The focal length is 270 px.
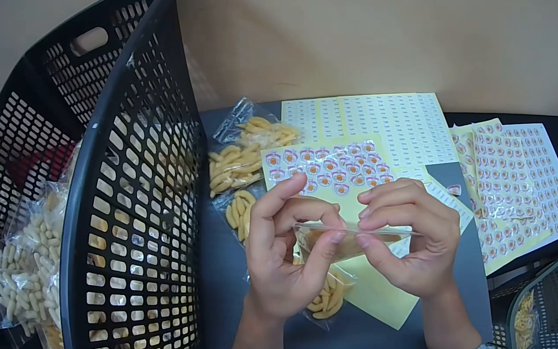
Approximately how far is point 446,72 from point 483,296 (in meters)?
0.445

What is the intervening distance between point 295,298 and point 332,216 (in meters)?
0.071

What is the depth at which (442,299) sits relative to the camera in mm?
186

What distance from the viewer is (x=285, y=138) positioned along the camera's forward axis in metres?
0.458

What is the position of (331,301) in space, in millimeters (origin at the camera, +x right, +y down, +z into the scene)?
(67, 181, 345)

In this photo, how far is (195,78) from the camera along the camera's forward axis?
456 millimetres

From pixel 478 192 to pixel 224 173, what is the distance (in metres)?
0.500

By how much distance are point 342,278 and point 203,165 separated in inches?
11.75

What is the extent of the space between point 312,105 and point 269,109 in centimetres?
8.3

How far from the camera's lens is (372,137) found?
1.506 ft

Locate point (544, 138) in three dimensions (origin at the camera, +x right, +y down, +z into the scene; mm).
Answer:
(724, -100, 462)

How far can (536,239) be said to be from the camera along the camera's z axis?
1.220 ft

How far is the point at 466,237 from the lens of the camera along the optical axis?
1.181 ft

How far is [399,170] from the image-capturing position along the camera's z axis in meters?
0.423

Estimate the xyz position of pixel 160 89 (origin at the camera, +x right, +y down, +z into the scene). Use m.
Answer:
(-0.129, -0.087, 0.255)

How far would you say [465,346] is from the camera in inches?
8.59

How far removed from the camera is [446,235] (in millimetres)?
157
